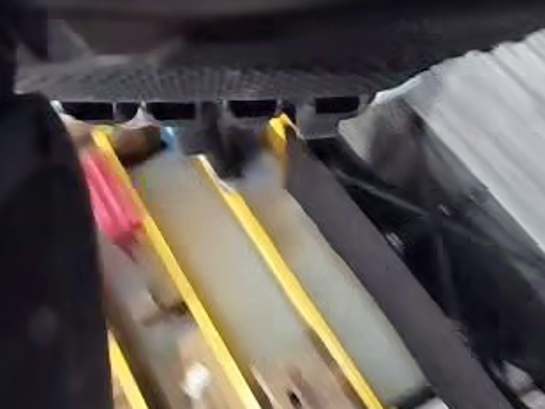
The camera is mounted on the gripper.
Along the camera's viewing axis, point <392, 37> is 6.8 cm out.
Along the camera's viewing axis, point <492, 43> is 7.3 cm out.
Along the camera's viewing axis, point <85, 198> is 6.8 cm out.
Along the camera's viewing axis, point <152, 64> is 7.2 cm out.
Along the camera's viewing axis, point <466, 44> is 7.2 cm out.
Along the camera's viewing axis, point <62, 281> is 6.2 cm out.
